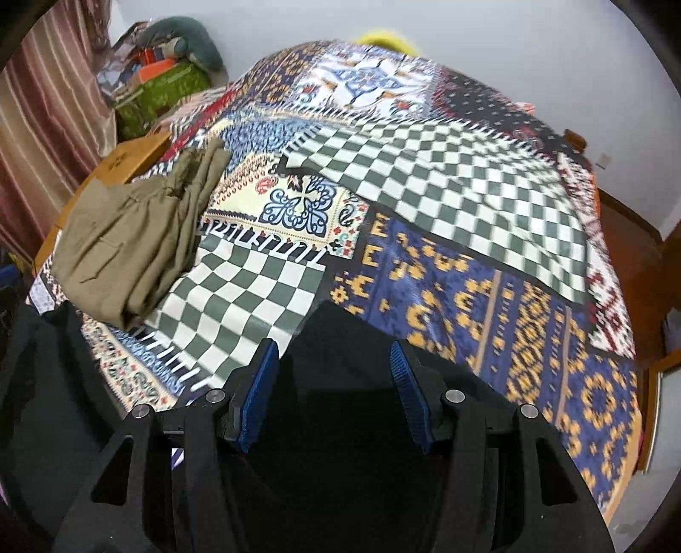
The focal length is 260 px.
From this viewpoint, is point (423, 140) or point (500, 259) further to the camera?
point (423, 140)

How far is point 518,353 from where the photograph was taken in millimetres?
132

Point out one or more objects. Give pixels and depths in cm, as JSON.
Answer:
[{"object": "patchwork bedspread", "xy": [447, 204], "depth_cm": 18.2}]

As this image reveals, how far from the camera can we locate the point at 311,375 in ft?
0.434

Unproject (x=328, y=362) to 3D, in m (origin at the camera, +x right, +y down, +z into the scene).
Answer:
(-0.002, 0.042, 0.135)

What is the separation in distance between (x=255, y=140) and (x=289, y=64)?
0.955 feet

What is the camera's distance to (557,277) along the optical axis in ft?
0.497

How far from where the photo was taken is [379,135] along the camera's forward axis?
0.851ft

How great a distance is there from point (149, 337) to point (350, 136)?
0.756 ft

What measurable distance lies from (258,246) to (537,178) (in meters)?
0.277

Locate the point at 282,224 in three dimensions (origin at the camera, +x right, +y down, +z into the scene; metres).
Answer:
(-0.034, -0.040, 0.176)

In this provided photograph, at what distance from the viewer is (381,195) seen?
6.94 inches

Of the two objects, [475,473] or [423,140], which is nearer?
[475,473]

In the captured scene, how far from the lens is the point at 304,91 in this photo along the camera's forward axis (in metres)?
0.312

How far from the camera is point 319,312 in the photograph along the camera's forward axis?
0.494ft

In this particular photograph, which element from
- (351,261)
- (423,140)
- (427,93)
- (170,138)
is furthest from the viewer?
(170,138)

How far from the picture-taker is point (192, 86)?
100.9 centimetres

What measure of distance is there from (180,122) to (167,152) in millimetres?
413
